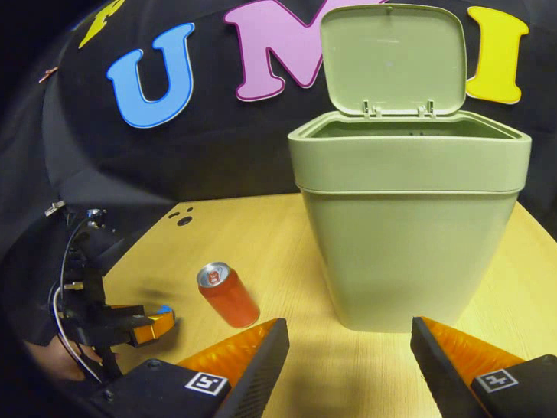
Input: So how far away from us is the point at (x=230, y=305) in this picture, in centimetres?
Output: 33.1
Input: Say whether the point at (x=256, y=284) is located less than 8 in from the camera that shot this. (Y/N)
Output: N
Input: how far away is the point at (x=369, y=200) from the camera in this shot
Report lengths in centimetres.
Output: 17.2
